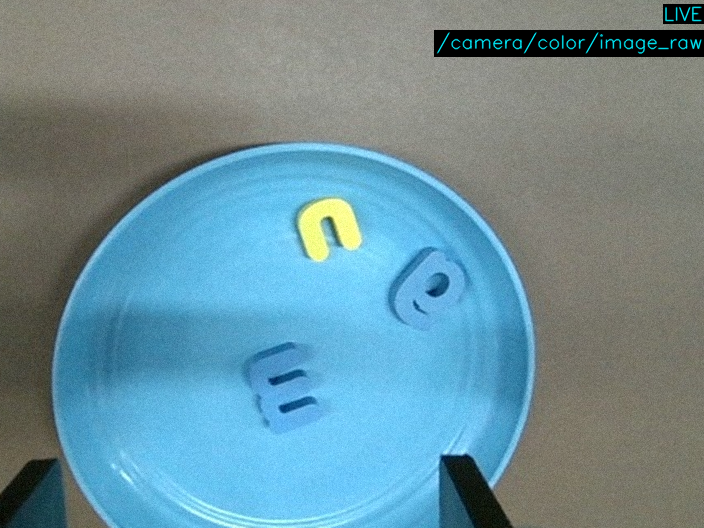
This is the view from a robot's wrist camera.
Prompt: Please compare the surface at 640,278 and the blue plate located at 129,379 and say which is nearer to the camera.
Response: The closer one is the blue plate located at 129,379.

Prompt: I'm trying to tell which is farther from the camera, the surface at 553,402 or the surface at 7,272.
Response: My answer is the surface at 553,402.

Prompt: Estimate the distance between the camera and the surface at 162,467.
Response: About 27 cm from the camera.

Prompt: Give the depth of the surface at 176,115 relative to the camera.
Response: Approximately 25 cm.

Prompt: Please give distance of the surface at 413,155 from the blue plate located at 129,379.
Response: My estimate is 15 cm.

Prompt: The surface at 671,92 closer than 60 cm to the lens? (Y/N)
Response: Y.

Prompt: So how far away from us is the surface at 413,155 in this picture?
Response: I'd estimate 27 cm.

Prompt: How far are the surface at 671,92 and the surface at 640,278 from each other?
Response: The distance is about 9 cm.

